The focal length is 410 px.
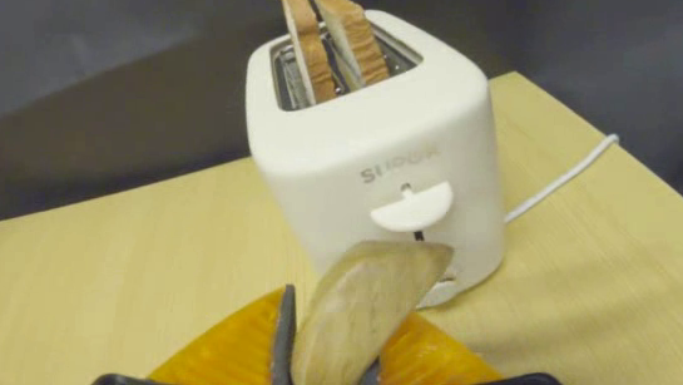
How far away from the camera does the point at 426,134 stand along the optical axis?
0.162 meters

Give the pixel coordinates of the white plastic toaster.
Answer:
(389,158)

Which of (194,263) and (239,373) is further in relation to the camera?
(194,263)

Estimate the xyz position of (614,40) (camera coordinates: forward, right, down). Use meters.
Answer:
(0.384, 0.331, -0.190)

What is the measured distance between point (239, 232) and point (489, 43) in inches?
13.32

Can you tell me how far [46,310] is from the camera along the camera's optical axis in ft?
1.114

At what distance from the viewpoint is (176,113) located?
1.413 ft

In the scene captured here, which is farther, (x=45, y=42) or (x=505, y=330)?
(x=45, y=42)

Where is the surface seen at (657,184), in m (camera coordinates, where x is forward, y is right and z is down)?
(0.264, 0.256, 0.004)

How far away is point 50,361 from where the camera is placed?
0.281 metres

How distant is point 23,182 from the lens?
1.627 ft

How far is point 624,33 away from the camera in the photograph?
0.375 m

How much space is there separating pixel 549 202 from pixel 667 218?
10.1 cm

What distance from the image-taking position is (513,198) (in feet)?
0.999

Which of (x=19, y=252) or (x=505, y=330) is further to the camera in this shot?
(x=19, y=252)

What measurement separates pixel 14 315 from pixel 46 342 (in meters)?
0.095

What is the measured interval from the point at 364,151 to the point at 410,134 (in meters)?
0.020

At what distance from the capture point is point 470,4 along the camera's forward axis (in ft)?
1.209
